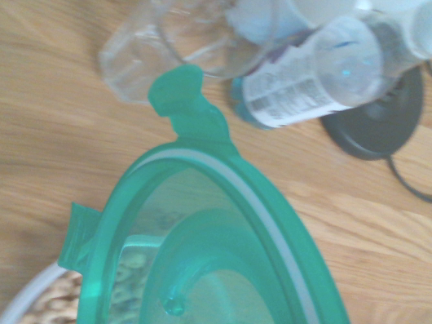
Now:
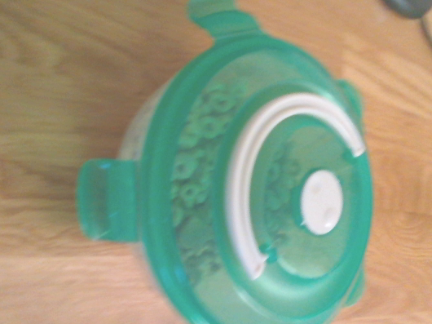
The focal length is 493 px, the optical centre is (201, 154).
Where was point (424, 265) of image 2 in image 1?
out of view
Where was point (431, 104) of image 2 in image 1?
[396, 242]
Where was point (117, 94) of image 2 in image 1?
[38, 259]
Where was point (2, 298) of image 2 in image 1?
out of view
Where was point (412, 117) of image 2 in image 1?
[371, 256]
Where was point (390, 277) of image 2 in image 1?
out of view
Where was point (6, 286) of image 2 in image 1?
out of view
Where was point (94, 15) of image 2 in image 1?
[21, 198]
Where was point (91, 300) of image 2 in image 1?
out of view
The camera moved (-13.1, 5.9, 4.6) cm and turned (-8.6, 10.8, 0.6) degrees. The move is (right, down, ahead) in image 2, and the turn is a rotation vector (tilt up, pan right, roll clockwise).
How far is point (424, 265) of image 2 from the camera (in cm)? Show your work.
Match in image 1: out of view, so can't triangulate
Depth by eye: about 49.6 cm
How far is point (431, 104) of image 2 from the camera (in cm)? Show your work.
Match in image 1: (396, 242)
Lens distortion: small
Corrected for the turn = (396, 242) rotated by (8.6, -10.8, -0.6) degrees = (293, 163)
Disparity in x = 293 - 431 = -138 px
Pixels from centre = 293 - 201 = 92 px
Depth = (focal length * move right - pixels from centre * move ahead) / disparity = (493 * (-13.1) - 92 * 4.6) / (-138) = (-6458.3 - 423.2) / (-138) = -6881.5 / (-138) = 49.9 cm
